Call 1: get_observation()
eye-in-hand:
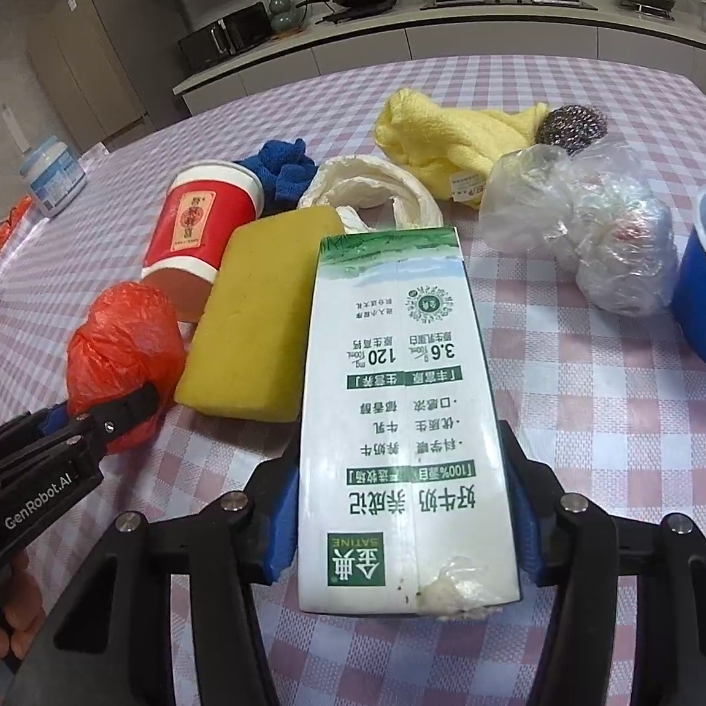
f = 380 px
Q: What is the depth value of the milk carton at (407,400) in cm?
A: 10 centimeters
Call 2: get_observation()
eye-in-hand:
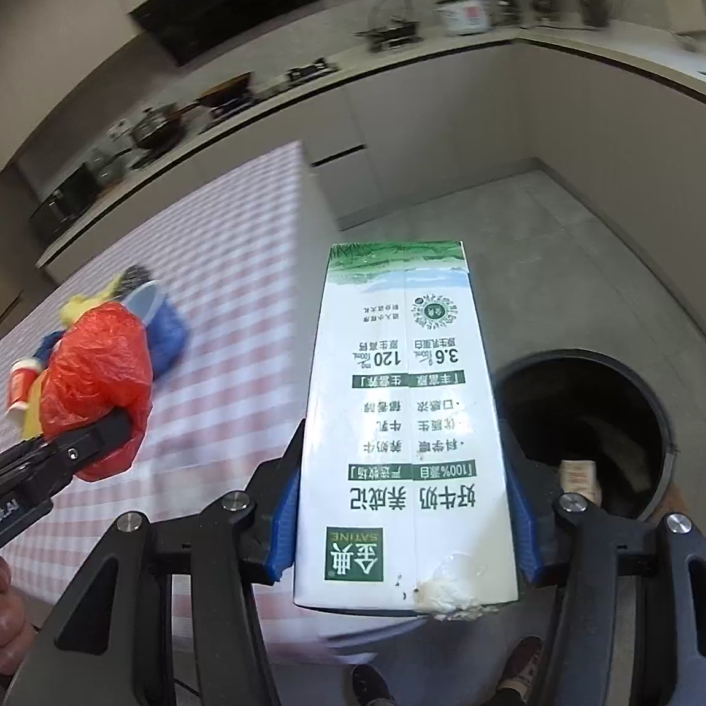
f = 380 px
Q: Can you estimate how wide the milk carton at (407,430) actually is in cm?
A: 5 centimeters
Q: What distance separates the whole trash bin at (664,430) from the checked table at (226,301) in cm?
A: 46 centimeters
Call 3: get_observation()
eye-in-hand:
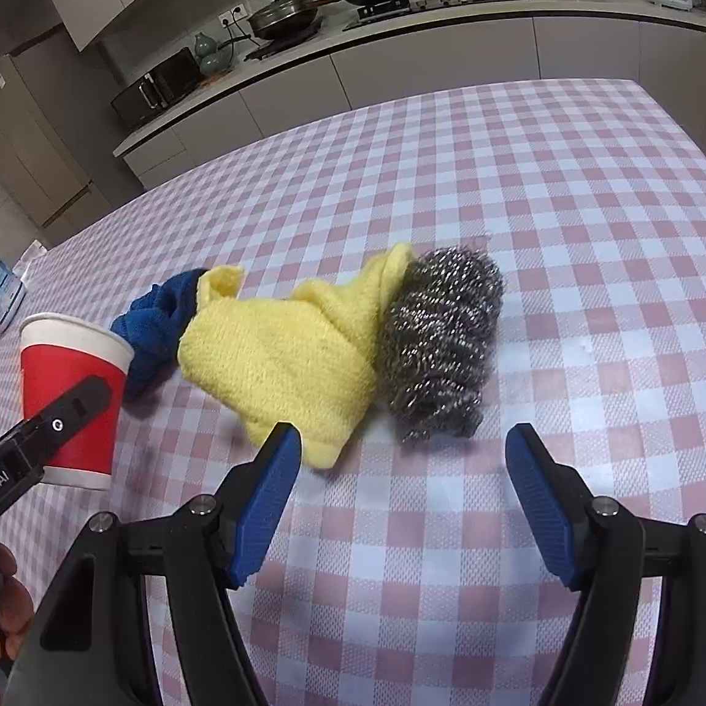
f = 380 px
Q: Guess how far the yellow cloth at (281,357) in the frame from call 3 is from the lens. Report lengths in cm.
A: 14 centimeters
